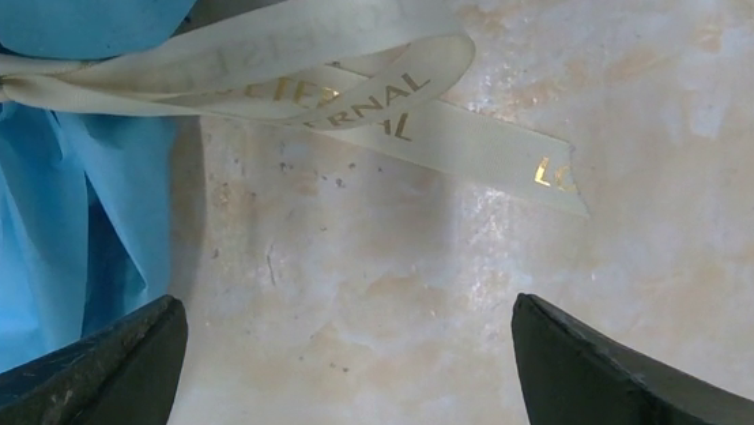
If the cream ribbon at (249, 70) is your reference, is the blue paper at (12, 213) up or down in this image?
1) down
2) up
1)

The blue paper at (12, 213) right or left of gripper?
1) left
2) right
1)

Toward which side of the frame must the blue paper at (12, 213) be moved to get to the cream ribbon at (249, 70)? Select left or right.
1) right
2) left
1)

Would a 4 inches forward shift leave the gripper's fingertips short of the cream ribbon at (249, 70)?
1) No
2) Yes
1)

